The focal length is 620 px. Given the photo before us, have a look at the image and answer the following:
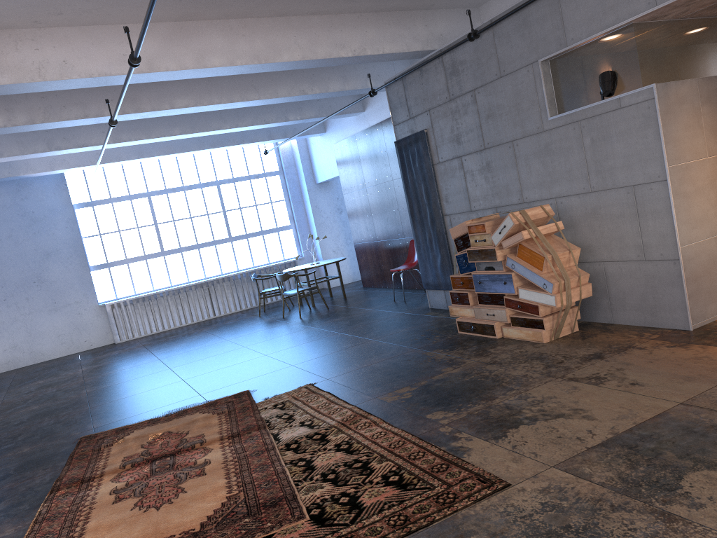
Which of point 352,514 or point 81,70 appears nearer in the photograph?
point 352,514

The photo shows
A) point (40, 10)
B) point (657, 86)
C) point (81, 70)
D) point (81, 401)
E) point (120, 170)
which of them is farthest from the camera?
point (120, 170)

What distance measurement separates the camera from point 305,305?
12732mm

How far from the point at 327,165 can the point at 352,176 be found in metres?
1.29

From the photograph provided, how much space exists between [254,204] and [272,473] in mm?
11159

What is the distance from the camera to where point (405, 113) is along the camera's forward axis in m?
8.65

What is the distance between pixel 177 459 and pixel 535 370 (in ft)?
9.76

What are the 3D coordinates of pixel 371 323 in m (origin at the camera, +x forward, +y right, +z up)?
(9.07, -0.20, -0.60)

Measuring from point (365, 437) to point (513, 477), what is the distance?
1.35 m

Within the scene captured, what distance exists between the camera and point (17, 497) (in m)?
4.79

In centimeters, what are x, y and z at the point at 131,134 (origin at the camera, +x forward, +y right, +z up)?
(992, -405, 236)

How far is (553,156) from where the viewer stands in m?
6.38

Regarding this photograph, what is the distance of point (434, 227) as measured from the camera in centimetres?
859

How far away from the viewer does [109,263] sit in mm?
13147

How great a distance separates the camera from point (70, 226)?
1271 cm

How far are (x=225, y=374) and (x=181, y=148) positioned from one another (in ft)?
20.3

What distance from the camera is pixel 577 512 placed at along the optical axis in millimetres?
2942

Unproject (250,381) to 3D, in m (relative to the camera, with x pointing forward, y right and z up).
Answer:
(7.02, -1.52, -1.12)

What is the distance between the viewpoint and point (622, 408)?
406 cm

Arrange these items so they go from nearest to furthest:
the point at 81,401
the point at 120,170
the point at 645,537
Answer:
the point at 645,537
the point at 81,401
the point at 120,170

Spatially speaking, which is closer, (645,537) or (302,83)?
(645,537)

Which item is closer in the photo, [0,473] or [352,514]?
[352,514]

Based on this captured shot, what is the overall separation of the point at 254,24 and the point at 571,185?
392 cm
